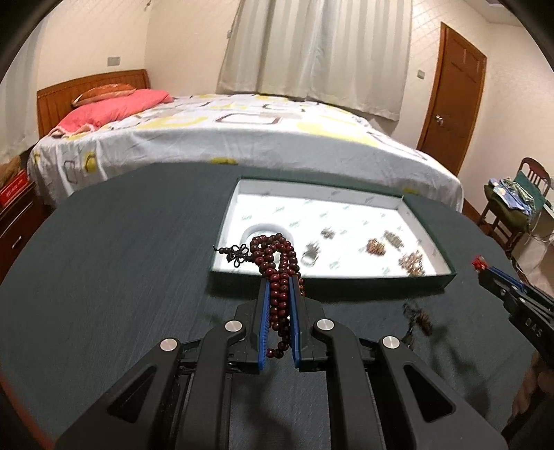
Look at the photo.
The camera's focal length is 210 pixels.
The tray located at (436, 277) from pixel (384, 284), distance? around 0.085 m
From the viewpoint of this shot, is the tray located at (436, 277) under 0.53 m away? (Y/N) Y
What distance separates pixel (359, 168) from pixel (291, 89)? around 1.409 m
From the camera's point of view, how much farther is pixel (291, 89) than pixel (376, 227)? around 1.162 m
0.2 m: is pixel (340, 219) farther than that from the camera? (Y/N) Y
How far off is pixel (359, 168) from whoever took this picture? around 0.543 m
